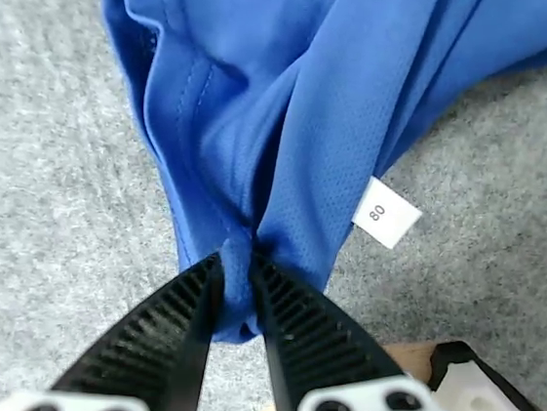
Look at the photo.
Determine whether the blue shirt at pixel (x=297, y=109) is positioned at a distance of less than 6 cm from the camera. no
If I'm looking through this camera, how far away is the point at (x=493, y=159)? Give it in centimeters. 15
Report the depth value at the point at (x=318, y=350). Give it in centimeters. 9
How distant is the point at (x=493, y=159) from the blue shirt at pixel (x=297, y=109)? Give it in centimeters. 7
From the camera's viewpoint, is the point at (x=251, y=7) closer in than the point at (x=457, y=173)? yes
Report the depth value at the point at (x=428, y=346). Give it in centimeters. 18
